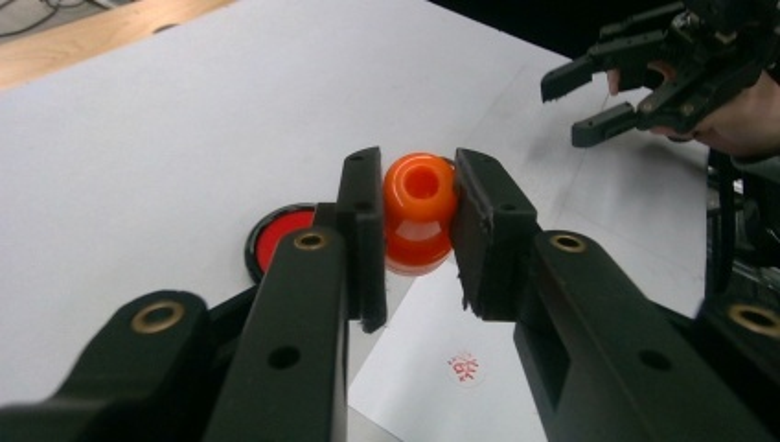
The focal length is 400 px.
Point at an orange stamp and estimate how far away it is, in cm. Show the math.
Position in the image: (420, 212)
Edge pixels: (420, 153), (420, 275)
Size in pixels = 275 − 153 = 122 px
True size ≈ 3.3 cm
Depth = focal length × true size ÷ size in pixels = 400 × 3.3 ÷ 122 = 10.8 cm
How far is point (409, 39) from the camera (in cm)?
43.5
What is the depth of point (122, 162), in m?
0.26
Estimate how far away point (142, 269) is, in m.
0.22
